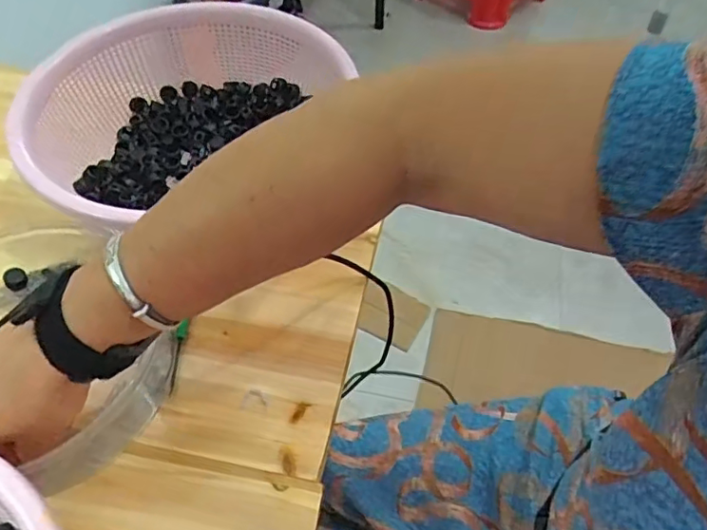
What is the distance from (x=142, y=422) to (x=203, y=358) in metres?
0.062

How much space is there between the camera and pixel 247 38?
0.562 meters

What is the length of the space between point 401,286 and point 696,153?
117.9 centimetres

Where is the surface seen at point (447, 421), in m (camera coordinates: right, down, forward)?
(0.110, 0.183, 0.666)

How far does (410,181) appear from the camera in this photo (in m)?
0.276

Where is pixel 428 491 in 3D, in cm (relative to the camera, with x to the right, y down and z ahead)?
(7.8, 23.6, 59.3)

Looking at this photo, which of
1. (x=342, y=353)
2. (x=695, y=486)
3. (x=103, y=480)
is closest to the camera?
(x=695, y=486)

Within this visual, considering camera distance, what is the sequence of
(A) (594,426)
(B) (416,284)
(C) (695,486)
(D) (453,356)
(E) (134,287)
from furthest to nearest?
(D) (453,356)
(B) (416,284)
(A) (594,426)
(E) (134,287)
(C) (695,486)

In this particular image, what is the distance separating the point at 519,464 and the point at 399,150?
42.2cm

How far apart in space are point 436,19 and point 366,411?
67.91 inches

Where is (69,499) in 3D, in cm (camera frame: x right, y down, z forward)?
(-18.7, 15.5, 37.4)

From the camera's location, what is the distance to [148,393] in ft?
1.353

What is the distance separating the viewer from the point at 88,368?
29.9 centimetres

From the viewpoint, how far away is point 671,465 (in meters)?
0.256

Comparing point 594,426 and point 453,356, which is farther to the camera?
point 453,356

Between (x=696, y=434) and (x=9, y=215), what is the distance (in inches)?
21.79

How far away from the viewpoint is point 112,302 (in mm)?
286

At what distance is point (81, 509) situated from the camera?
0.371 m

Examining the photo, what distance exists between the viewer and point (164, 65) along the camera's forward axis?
575 millimetres

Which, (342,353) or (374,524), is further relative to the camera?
(374,524)

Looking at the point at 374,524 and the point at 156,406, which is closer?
the point at 156,406

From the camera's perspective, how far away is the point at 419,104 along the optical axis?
248 millimetres

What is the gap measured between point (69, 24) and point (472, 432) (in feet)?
6.162
